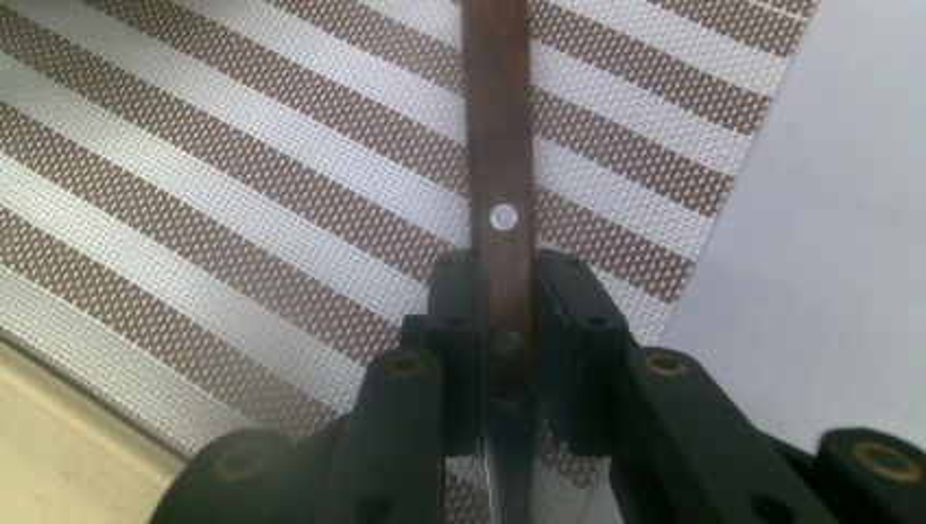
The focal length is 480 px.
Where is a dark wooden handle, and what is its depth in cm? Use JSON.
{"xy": [496, 42], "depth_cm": 9.3}
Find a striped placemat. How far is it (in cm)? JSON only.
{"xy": [232, 147], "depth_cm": 11.6}
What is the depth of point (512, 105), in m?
0.092
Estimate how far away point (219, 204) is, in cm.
11.3
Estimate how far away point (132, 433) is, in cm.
10.3
